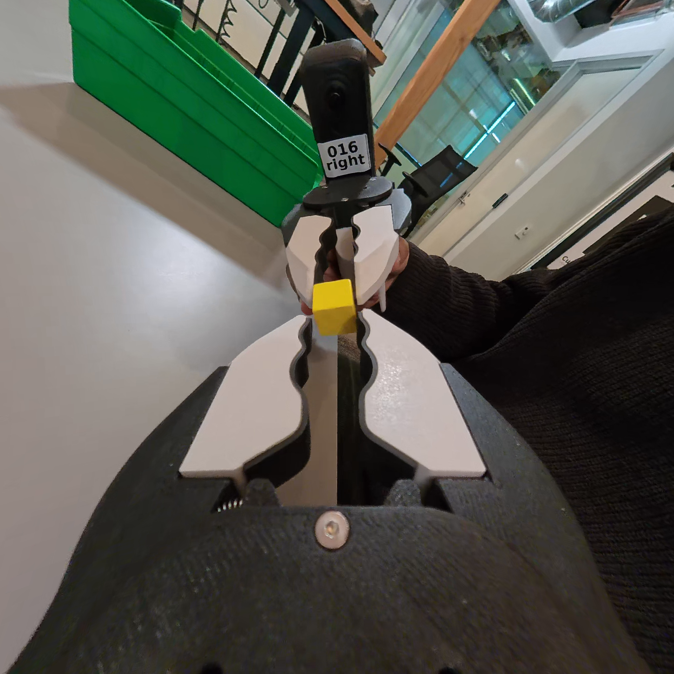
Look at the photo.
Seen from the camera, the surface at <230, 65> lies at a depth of 44.0 cm.
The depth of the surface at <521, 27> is 346.1 cm.
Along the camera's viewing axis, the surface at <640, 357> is 21.7 cm out.
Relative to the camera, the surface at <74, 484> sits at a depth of 12.6 cm.
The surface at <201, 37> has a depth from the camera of 42.3 cm.
